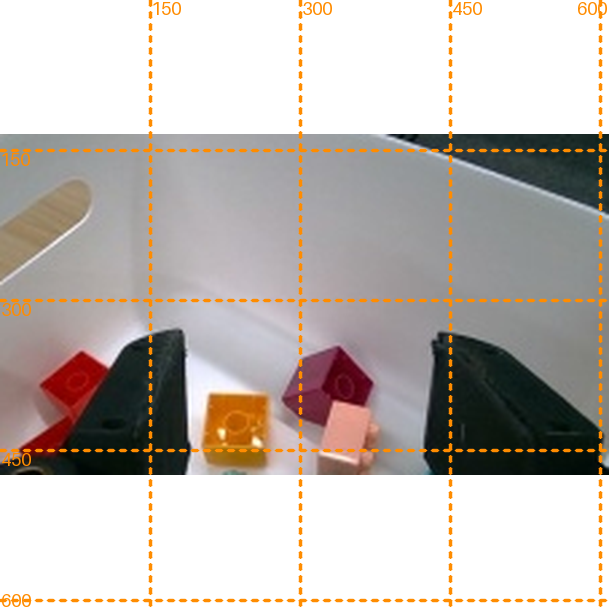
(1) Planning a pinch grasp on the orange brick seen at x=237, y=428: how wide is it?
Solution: 0.032 m.
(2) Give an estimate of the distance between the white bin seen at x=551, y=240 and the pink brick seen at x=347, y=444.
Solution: 0.122 m.
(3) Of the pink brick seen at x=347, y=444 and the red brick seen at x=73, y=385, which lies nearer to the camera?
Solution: The pink brick.
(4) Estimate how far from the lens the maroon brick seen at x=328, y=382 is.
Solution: 0.302 m.
